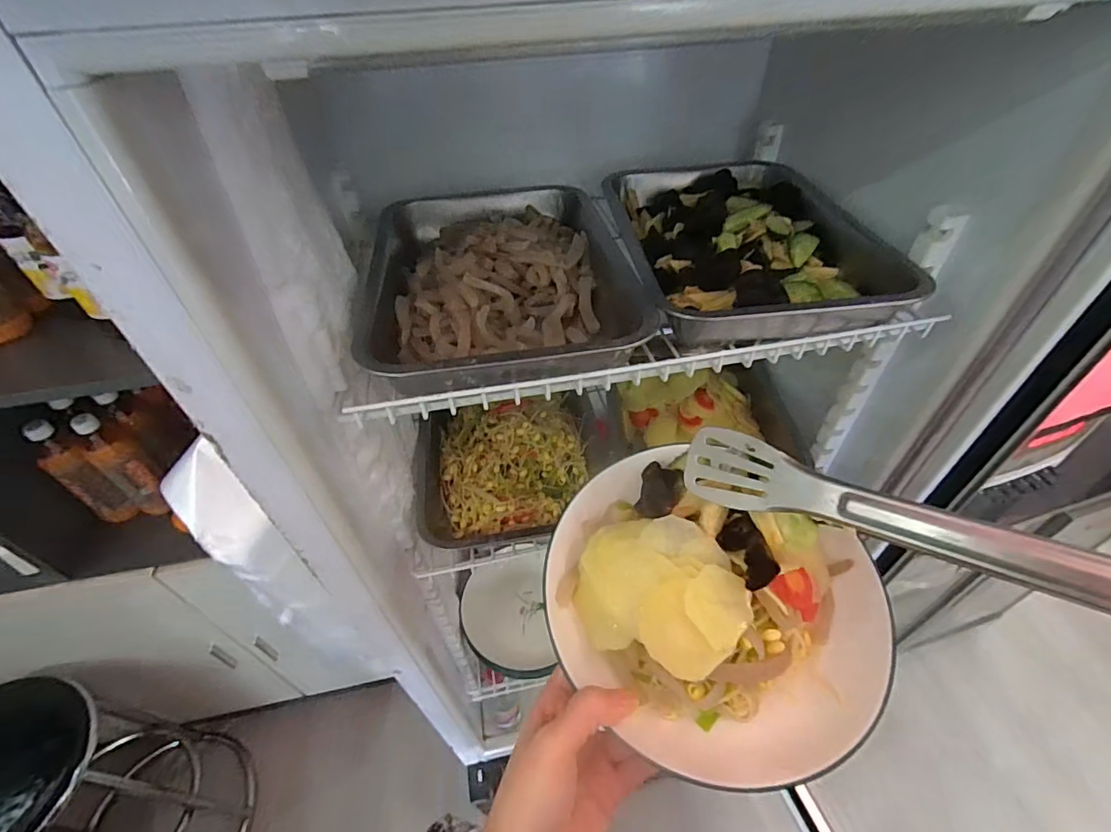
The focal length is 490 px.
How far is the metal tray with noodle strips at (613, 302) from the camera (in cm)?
45.5
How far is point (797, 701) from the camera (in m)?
0.265
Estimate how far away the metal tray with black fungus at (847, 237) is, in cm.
48.4
